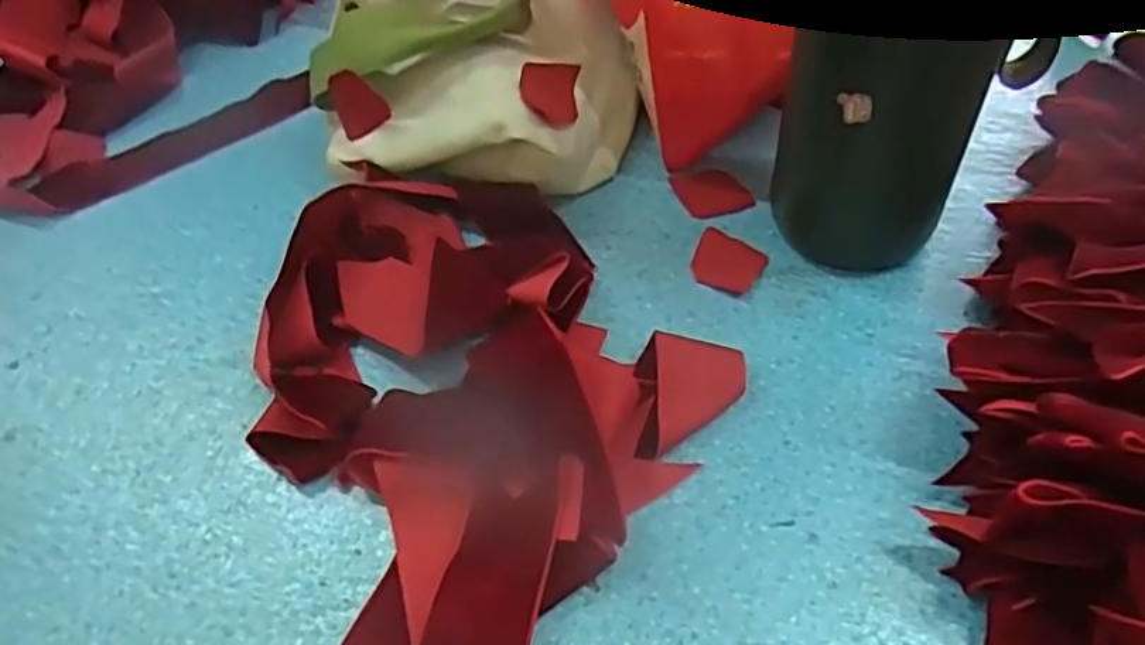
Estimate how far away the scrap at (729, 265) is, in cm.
42.0
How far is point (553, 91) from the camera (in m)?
0.424
